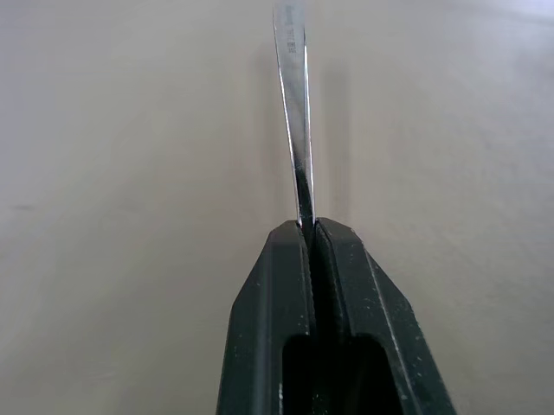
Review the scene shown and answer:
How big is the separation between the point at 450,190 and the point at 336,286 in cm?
6.9

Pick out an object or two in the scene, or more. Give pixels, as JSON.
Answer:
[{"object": "spoon", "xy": [294, 113]}]

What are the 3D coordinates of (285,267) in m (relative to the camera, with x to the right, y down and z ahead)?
(0.001, 0.012, 0.068)

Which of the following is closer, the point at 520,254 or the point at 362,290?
the point at 362,290

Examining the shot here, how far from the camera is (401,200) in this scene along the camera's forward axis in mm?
110

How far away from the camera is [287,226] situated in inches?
3.28

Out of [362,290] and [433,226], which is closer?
[362,290]

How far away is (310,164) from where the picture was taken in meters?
0.114

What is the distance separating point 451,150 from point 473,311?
5.9 centimetres

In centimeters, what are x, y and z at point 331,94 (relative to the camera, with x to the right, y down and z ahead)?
(2.1, -4.5, 13.8)

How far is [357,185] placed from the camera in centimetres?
11.3

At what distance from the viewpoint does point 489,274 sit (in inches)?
3.85

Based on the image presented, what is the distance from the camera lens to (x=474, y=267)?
99mm

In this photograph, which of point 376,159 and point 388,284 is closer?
point 388,284

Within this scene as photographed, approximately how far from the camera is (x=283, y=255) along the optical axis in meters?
0.071

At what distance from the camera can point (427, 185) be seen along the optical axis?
114mm

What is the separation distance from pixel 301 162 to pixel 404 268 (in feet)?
0.151
